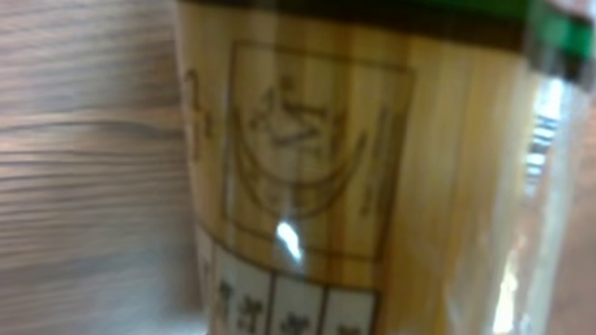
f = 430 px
From the lens, the spot at (80, 201) is about 8.4 in away.
The distance of the spot at (42, 158) from the spot at (124, 128) is about 1.5 in.
Seen from the camera, the spot at (124, 128) lies at a depth of 8.3 in.
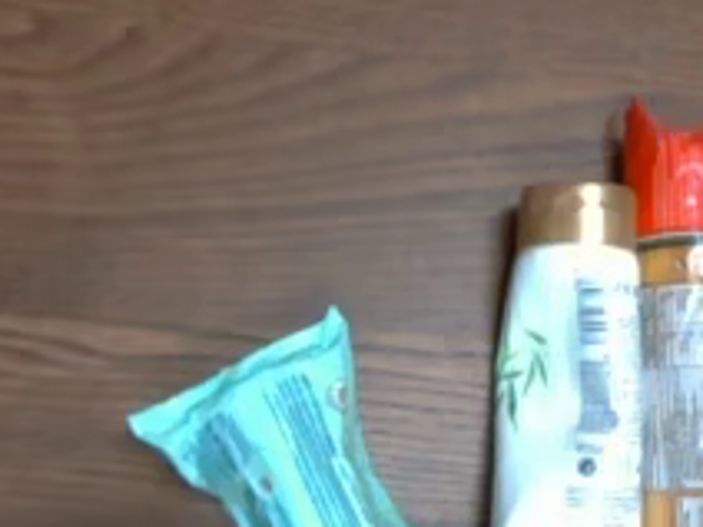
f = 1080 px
From the lens, the spot at (472, 339) is about 17.3 in away.
The distance of the spot at (81, 492) from the spot at (691, 299) is about 9.5 in.
Seen from the camera, the spot at (608, 8) lies at a depth of 18.9 in.
